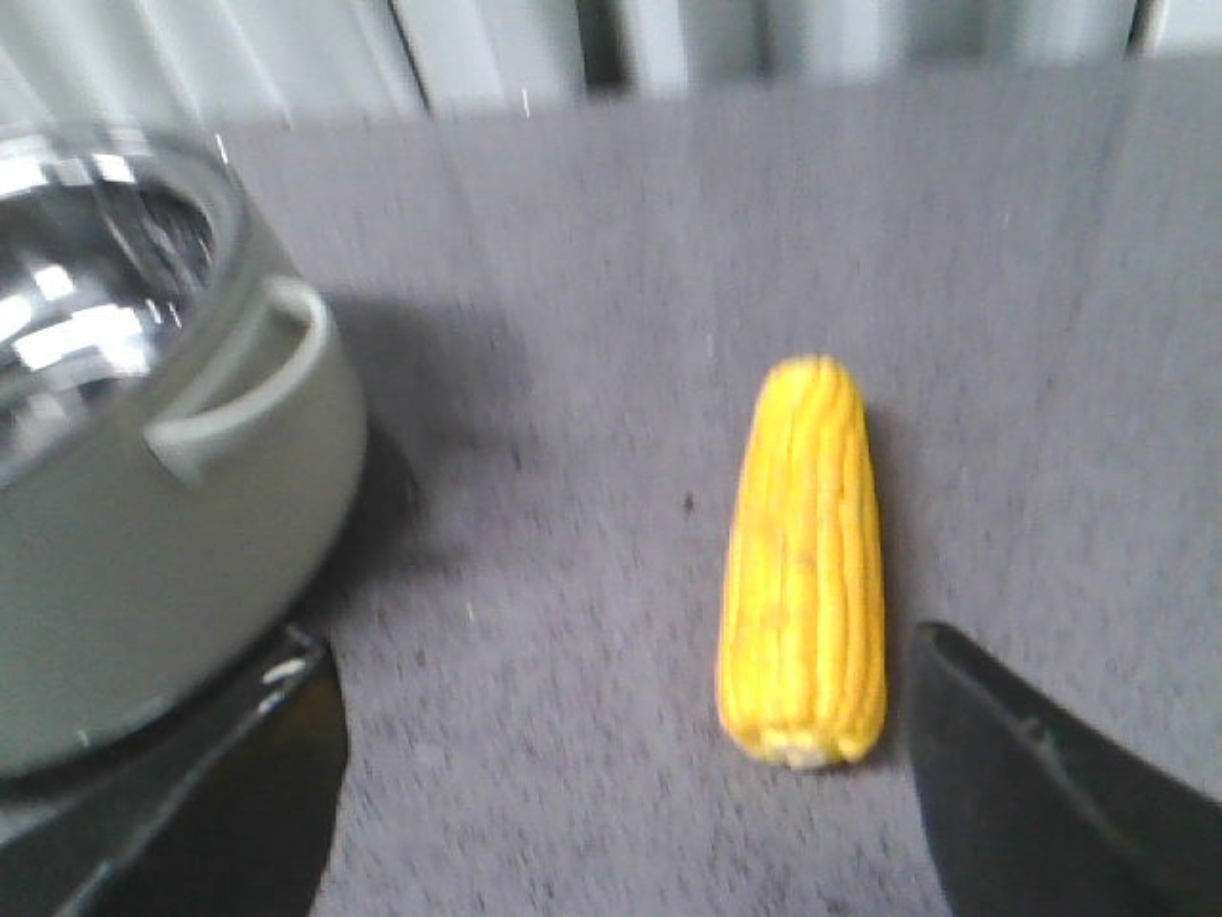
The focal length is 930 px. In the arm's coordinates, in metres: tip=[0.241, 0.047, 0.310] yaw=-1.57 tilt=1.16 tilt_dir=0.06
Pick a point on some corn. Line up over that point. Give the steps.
Corn: at (799, 658)
Going straight down, the gripper lands: below the picture
Offset right in the picture ≈ 0.032 m
Offset up in the picture ≈ 0.089 m
Picture right, in the arm's axes = (cos(yaw), sin(yaw)) = (cos(-1.57), sin(-1.57)) = (0.001, -1.000)
Picture up, in the arm's axes = (-sin(yaw), cos(yaw)) = (1.000, 0.001)
Move = offset right · picture right + offset up · picture up = 0.032 · (0.001, -1.000) + 0.089 · (1.000, 0.001) = (0.089, -0.032) m
Goal = tip + move = (0.241, 0.047) + (0.089, -0.032) = (0.330, 0.015) m
Distance to move = √(0.089² + (-0.032)²) = 0.095 m
Already lined up (within 0.02 m)? 0.095 ≥ 0.02, so no
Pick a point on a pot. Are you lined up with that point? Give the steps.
Pot: at (184, 411)
Going straight down, the gripper lands: below the picture
Offset right in the picture ≈ -0.137 m
Offset up in the picture ≈ 0.146 m
Picture right, in the arm's axes = (cos(yaw), sin(yaw)) = (cos(-1.57), sin(-1.57)) = (0.001, -1.000)
Picture up, in the arm's axes = (-sin(yaw), cos(yaw)) = (1.000, 0.001)
Move = offset right · picture right + offset up · picture up = -0.137 · (0.001, -1.000) + 0.146 · (1.000, 0.001) = (0.146, 0.137) m
Goal = tip + move = (0.241, 0.047) + (0.146, 0.137) = (0.387, 0.184) m
Distance to move = √(0.146² + 0.137²) = 0.200 m
Lined up (within 0.02 m)? 0.200 ≥ 0.02, so no
